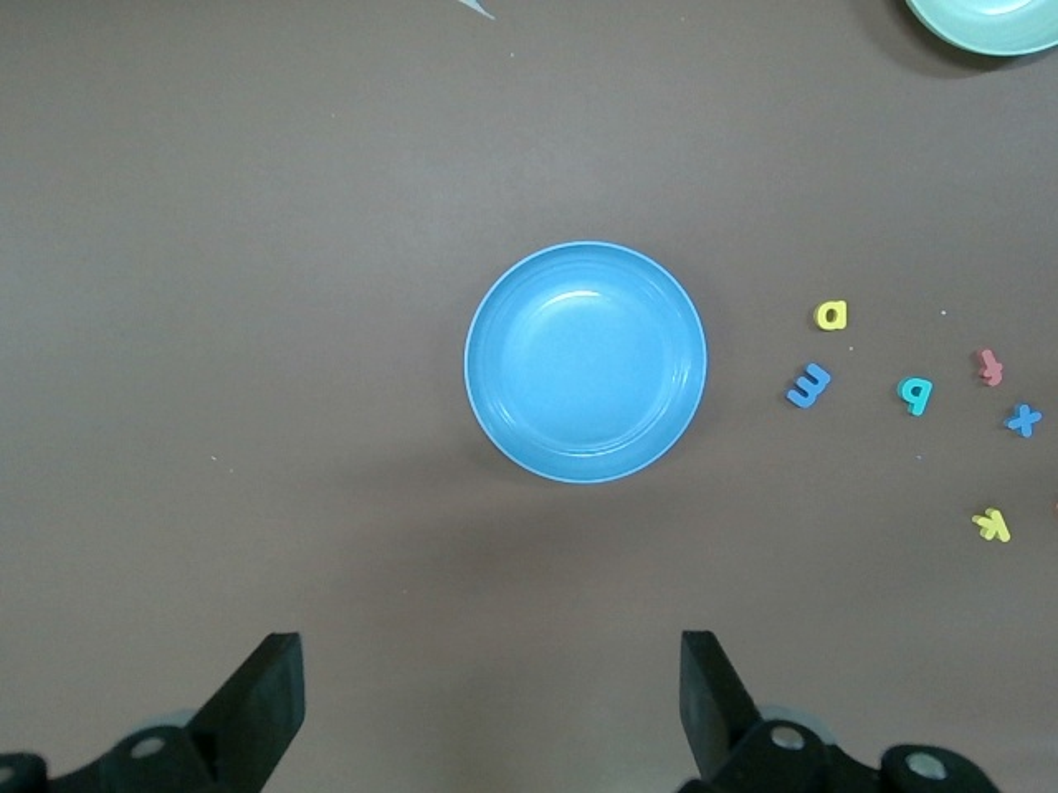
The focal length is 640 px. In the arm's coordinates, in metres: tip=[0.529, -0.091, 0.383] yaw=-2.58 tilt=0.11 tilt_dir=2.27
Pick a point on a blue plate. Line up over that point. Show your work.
Blue plate: at (586, 342)
Going straight down, the gripper lands at: (515, 391)
Gap right in the picture ≈ 0.060 m
Gap up in the picture ≈ 0.039 m
Picture right, in the arm's axes = (cos(yaw), sin(yaw)) = (cos(-2.58), sin(-2.58)) = (-0.846, -0.533)
Picture up, in the arm's axes = (-sin(yaw), cos(yaw)) = (0.533, -0.846)
Move = gap right × picture right + gap up × picture up = 0.060 × (-0.846, -0.533) + 0.039 × (0.533, -0.846) = (-0.030, -0.065) m
New position = tip + move = (0.529, -0.091) + (-0.030, -0.065) = (0.499, -0.156) m
Length of the move = √((-0.030)² + (-0.065)²) = 0.072 m
Lined up already (within 0.02 m)? 0.072 ≥ 0.02, so no
